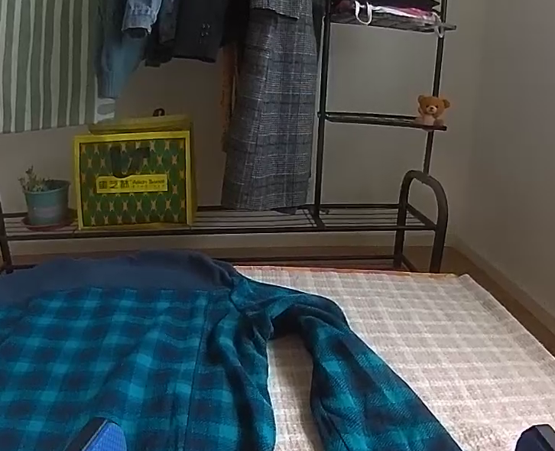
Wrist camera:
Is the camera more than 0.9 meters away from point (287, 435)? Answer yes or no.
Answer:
No.
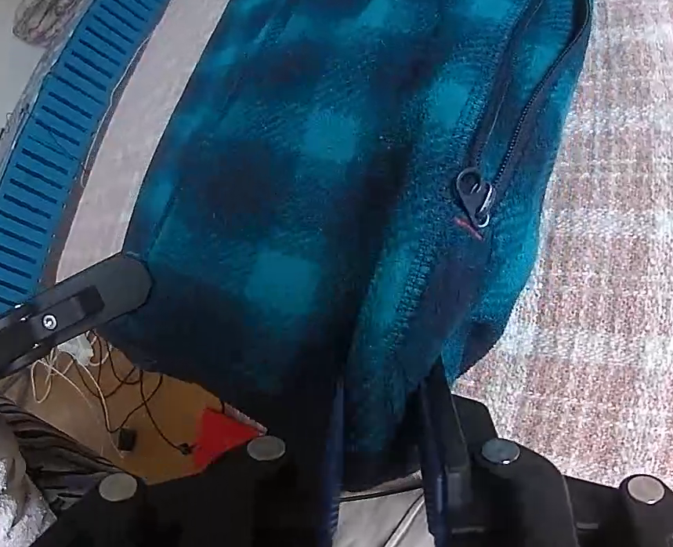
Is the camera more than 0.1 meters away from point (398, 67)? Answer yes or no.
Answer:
Yes.
